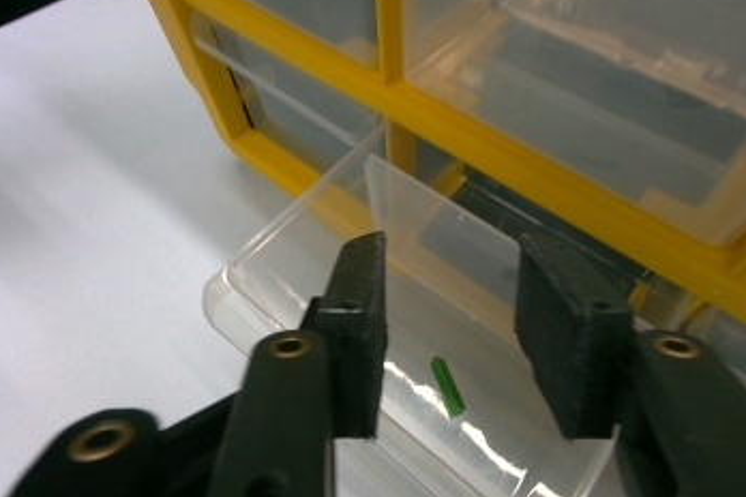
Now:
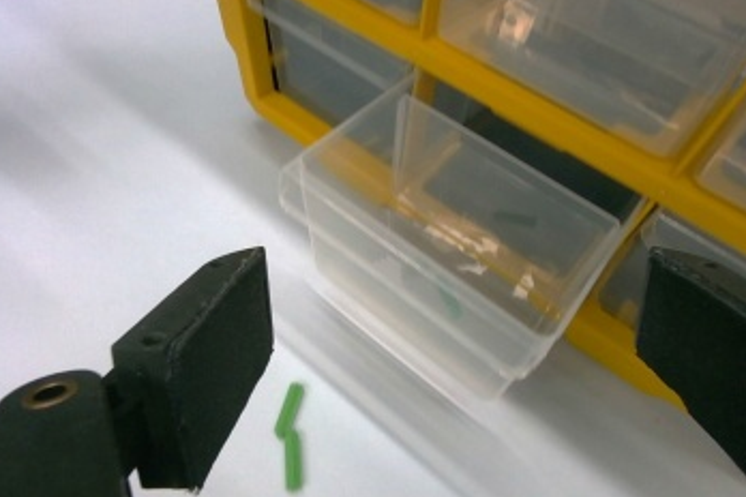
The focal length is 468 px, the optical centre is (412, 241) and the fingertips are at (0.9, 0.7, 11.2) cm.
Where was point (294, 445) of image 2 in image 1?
out of view
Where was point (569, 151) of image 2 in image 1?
[579, 227]
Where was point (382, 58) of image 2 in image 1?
[346, 104]
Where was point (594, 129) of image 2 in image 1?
[614, 201]
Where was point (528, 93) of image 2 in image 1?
[524, 149]
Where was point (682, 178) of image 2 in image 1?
out of view
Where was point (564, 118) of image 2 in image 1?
[572, 185]
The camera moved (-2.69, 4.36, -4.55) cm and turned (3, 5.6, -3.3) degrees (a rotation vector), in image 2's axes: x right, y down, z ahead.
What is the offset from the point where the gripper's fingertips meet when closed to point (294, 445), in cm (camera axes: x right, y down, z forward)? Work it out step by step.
Same point in image 1: out of view, so can't triangulate
Depth by eye ≈ 21.6 cm
Right of the camera = (x − centre x) × depth ÷ focal length = (294 − 412) × 21.6 ÷ 468 = -5.4 cm
Down from the camera = (y − centre y) × depth ÷ focal length = (445 − 241) × 21.6 ÷ 468 = 9.4 cm
From the fingertips = (right, down, depth) − fingertips = (-5.4, 9.4, 21.6) − (0.9, 0.7, 11.2) = (-6.3, 8.7, 10.4) cm
Would closing now pinch that exact spot? no
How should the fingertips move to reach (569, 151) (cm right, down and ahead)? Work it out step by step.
Same point in image 1: (579, 227)
Lens distortion: small
Corrected for the turn = (579, 227) rotated by (-3, -5.6, 3.3) degrees = (529, 260)
Disparity in y = 260 − 151 = 109 px
Pixels from centre = 260 − 241 = 19 px
Depth = (focal length × move down − pixels from centre × move ahead) ÷ disparity = (468 × 4.36 − 19 × (-4.55)) ÷ 109 = (2040.48 − (-86.45)) ÷ 109 = 2126.93 ÷ 109 = 19.5 cm
Right of the camera = (x − centre x) × depth ÷ focal length = (569 − 412) × 19.5 ÷ 468 = 6.5 cm
Down from the camera = (y − centre y) × depth ÷ focal length = (151 − 241) × 19.5 ÷ 468 = -3.8 cm
From the fingertips = (right, down, depth) − fingertips = (6.5, -3.8, 19.5) − (0.9, 0.7, 11.2) = (5.6, -4.5, 8.3) cm
Would closing now pinch that exact spot? no
